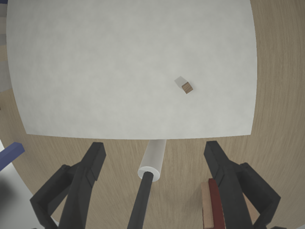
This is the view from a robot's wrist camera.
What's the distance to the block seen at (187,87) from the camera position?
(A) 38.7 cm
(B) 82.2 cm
(A)
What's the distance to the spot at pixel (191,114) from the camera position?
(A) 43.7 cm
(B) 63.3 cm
(A)
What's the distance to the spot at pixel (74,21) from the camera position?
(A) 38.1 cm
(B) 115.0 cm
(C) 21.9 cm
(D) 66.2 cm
(A)
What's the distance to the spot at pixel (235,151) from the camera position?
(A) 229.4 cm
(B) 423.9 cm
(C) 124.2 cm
(C)
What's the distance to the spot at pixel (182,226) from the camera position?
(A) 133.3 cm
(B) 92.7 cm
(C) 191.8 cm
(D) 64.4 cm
(C)
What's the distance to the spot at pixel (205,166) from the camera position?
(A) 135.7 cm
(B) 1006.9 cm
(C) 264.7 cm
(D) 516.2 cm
(A)
